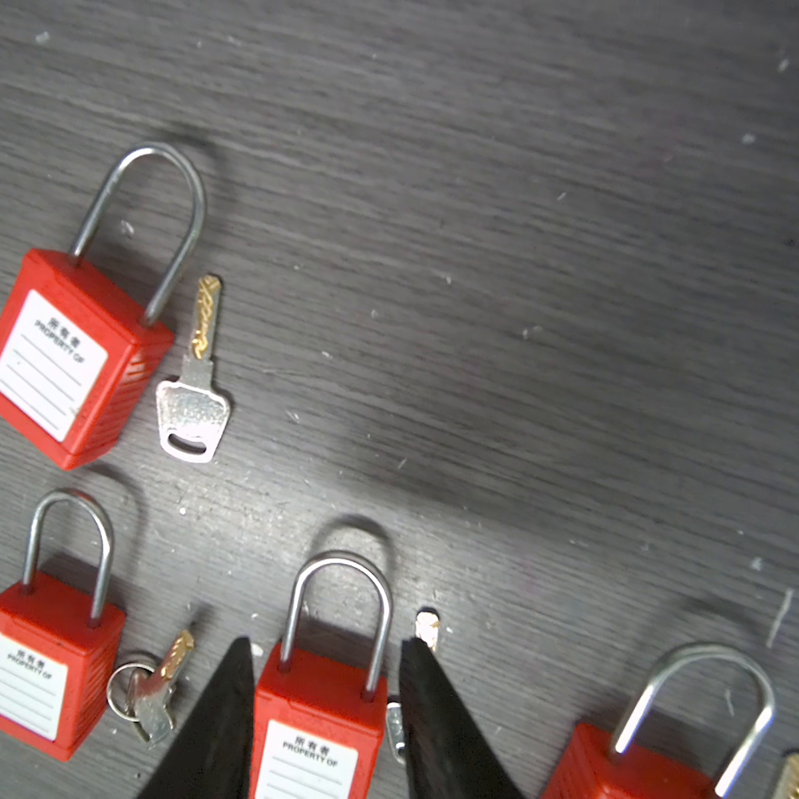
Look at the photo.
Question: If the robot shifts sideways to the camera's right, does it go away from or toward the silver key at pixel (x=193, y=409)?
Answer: away from

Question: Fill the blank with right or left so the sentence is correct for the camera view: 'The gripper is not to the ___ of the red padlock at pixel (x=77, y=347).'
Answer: left

